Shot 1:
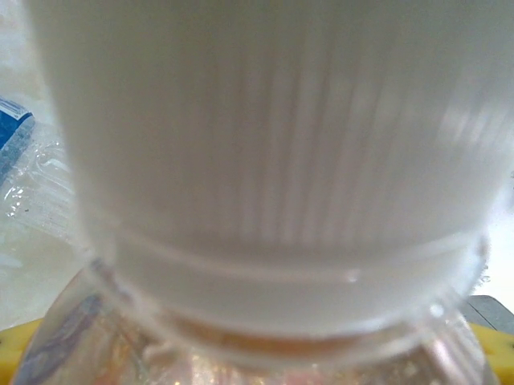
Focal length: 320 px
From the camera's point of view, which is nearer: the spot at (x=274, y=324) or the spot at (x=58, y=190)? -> The spot at (x=274, y=324).
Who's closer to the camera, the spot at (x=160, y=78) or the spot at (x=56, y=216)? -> The spot at (x=160, y=78).
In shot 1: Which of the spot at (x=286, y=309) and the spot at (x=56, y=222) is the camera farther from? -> The spot at (x=56, y=222).
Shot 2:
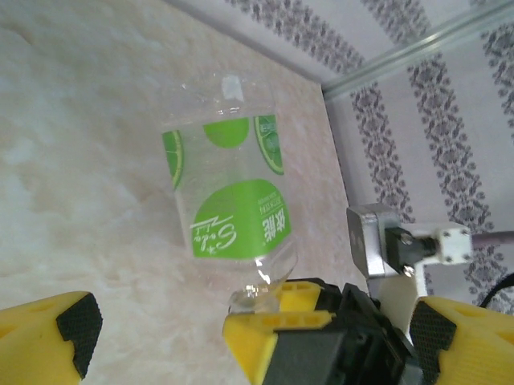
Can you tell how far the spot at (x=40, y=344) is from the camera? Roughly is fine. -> Around 0.07 metres.
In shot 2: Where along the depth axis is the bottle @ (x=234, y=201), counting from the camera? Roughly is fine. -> Around 0.16 metres.
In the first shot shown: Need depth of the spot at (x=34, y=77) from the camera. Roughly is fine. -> Around 0.25 metres.
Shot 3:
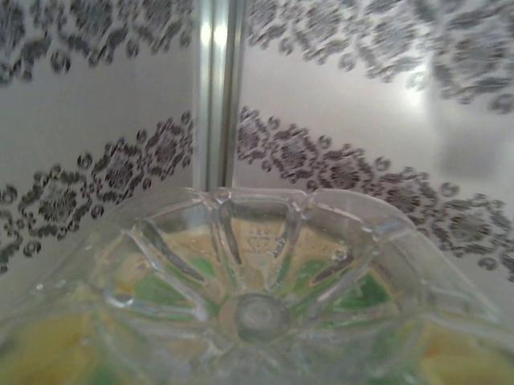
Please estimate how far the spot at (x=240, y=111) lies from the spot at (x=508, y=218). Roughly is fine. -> Around 0.27 metres.
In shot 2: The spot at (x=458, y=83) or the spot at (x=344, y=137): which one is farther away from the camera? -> The spot at (x=344, y=137).
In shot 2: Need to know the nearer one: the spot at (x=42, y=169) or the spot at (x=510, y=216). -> The spot at (x=42, y=169).
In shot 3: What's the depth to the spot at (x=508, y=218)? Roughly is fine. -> Around 0.26 metres.
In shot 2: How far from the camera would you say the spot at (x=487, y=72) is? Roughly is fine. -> Around 0.59 metres.
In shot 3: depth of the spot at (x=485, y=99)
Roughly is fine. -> Around 0.23 metres.
